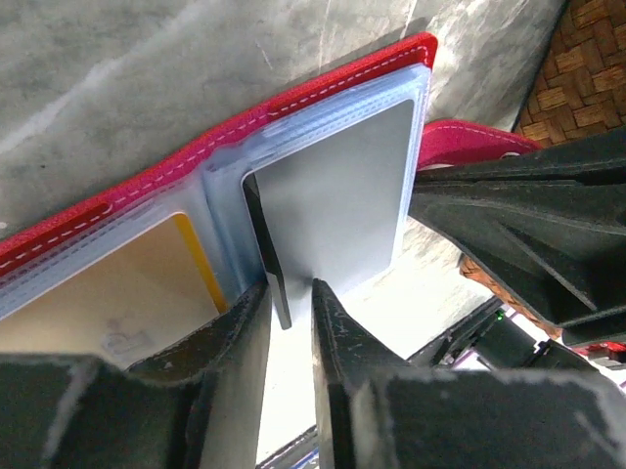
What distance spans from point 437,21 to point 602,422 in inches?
4.99

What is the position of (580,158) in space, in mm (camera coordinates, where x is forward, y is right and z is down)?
(133, 84, -24)

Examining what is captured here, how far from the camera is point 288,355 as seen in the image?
0.214 m

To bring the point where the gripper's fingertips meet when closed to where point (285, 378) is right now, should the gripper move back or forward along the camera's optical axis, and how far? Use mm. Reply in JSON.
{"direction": "forward", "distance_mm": 83}

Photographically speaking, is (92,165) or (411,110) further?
(411,110)

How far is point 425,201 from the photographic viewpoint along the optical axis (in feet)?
0.528

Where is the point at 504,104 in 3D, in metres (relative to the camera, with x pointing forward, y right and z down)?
(0.196, 0.089, -0.061)

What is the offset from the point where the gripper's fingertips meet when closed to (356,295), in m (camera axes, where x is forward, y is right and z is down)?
(0.074, 0.030, 0.014)

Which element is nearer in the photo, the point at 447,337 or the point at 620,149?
the point at 620,149

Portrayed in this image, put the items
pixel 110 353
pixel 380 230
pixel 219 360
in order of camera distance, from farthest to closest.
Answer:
pixel 380 230 > pixel 110 353 > pixel 219 360

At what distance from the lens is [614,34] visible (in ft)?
0.532

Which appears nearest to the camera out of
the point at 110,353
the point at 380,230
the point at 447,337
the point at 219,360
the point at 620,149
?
the point at 219,360

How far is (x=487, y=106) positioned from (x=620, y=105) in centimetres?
5.0

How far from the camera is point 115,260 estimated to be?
91 millimetres

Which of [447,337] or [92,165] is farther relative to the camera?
[447,337]

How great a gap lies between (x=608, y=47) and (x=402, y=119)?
10.7 centimetres

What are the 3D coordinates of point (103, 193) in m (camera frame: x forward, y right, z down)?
(0.088, -0.044, -0.009)

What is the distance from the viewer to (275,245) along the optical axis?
0.124m

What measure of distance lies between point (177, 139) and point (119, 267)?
31 mm

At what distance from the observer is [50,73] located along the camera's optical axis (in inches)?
2.78

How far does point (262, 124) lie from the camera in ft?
0.344

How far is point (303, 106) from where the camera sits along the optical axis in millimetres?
110

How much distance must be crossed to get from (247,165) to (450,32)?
8.6 cm

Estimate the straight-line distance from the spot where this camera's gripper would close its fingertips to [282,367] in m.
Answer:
0.088

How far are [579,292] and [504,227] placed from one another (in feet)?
0.110

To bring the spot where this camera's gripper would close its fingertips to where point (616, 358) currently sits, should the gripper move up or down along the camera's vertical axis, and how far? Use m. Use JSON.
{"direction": "down", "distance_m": 0.026}

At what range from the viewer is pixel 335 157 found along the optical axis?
11.7 centimetres
